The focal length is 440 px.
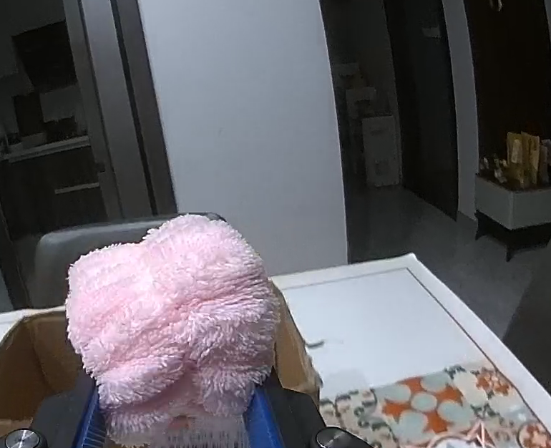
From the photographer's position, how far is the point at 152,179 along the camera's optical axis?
144.8 centimetres

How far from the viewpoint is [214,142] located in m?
1.43

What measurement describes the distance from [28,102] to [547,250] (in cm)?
386.5

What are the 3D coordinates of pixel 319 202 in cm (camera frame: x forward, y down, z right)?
(154.3, -7.3, 15.5)

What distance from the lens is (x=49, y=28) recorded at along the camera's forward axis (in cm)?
297.5

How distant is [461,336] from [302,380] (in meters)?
0.33

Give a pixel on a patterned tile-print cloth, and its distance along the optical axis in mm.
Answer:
(455, 428), 369 mm

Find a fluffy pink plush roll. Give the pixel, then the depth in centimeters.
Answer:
(172, 313), 9.8 centimeters

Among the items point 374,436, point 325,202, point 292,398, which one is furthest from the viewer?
point 325,202

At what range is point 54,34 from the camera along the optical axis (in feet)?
9.86

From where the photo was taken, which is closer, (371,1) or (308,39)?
(308,39)

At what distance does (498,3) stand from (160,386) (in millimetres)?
2689

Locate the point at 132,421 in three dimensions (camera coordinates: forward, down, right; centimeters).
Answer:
(9.0, 4.5, -3.1)

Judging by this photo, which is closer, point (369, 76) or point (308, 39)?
point (308, 39)

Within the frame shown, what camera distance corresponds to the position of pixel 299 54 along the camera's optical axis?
1.38 meters

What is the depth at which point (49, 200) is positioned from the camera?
318.7 cm

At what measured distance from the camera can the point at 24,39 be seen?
9.717 feet

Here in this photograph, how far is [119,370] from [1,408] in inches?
10.11

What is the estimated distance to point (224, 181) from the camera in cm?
147.1
